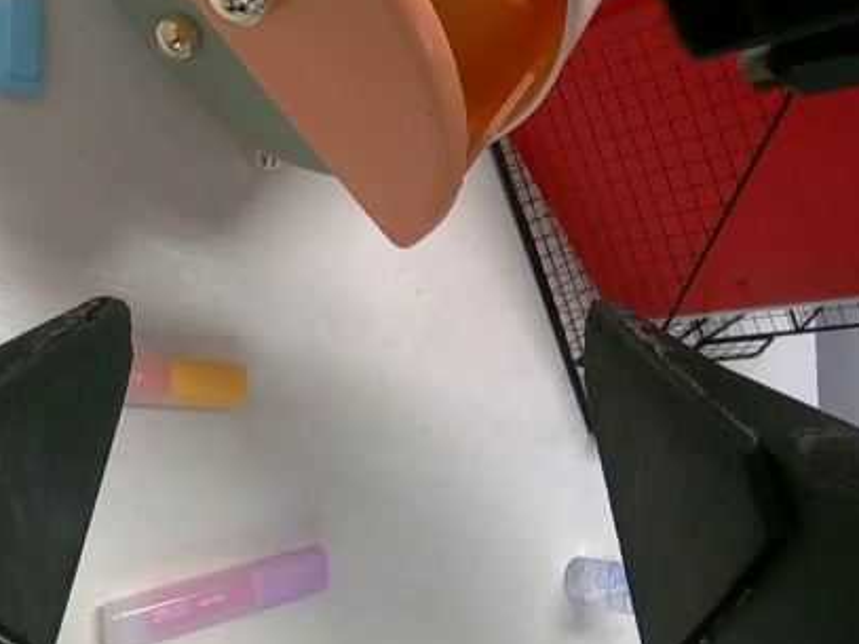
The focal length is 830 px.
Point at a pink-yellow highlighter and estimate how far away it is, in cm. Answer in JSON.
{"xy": [161, 613], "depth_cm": 38.5}
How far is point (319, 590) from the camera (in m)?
0.438
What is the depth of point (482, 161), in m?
0.602
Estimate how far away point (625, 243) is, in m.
0.607
